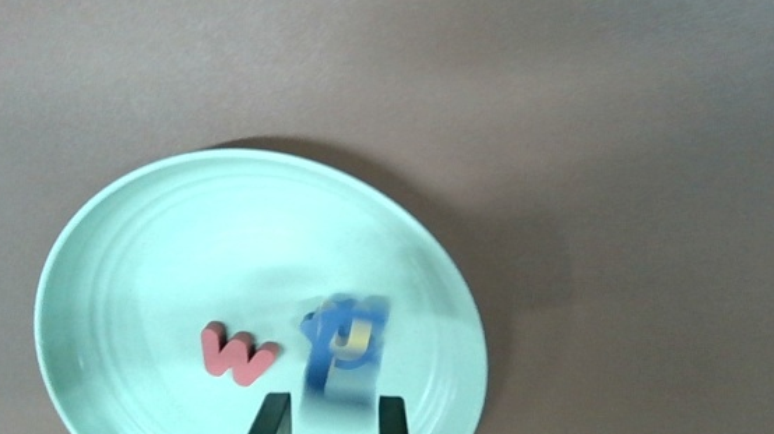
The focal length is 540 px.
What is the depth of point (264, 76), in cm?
21.9
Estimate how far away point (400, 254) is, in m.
0.228
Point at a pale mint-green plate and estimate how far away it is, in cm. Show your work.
Pixel: (242, 239)
Opposite edges: (53, 246), (473, 428)
Apparent size = √((473 - 53)² + (428 - 246)²) = 458 px
Physical size ≈ 19.6 cm
Distance from the camera = focal length · physical size / apparent size = 540 · 19.6 / 458 = 23.1 cm
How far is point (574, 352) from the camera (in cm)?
25.1
